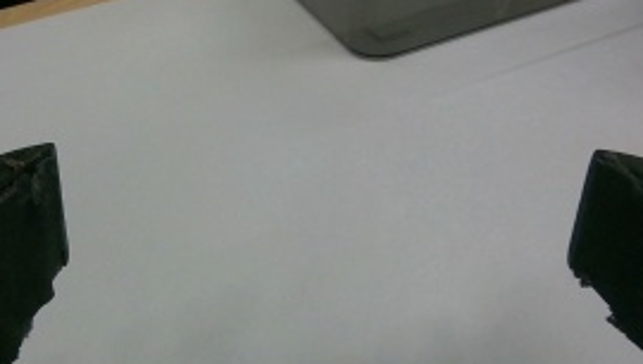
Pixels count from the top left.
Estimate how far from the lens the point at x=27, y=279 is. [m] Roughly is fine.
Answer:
0.07 m.
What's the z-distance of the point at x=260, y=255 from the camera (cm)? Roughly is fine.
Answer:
20 cm.
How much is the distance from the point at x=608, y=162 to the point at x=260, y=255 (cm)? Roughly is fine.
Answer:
14 cm.
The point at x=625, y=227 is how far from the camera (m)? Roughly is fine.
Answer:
0.08 m.
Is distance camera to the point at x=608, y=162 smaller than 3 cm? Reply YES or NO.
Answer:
NO.
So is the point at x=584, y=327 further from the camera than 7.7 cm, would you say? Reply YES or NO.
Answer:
YES.
